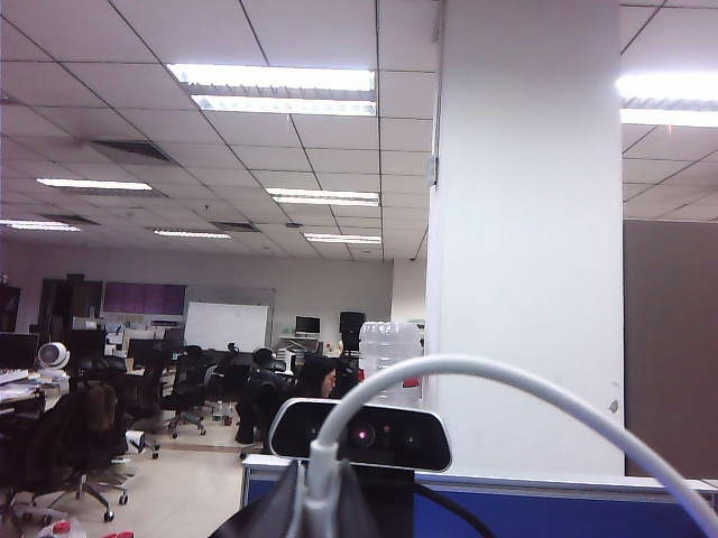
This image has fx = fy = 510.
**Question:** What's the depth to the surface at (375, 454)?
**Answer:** The estimated depth of the surface at (375, 454) from the camera is 0.205 meters.

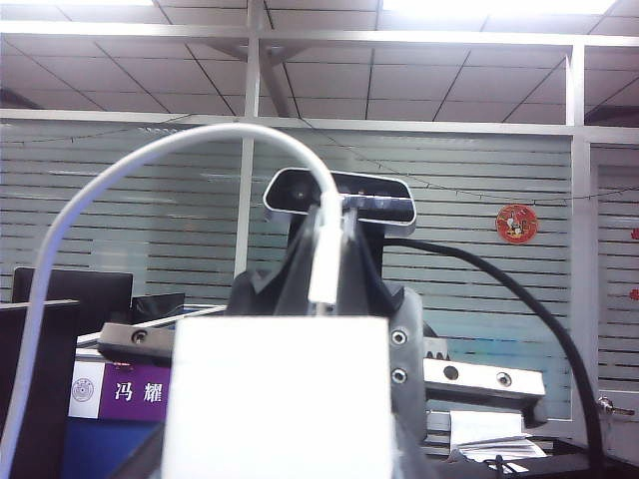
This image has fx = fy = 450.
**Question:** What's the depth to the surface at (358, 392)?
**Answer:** The estimated depth of the surface at (358, 392) from the camera is 0.084 meters.

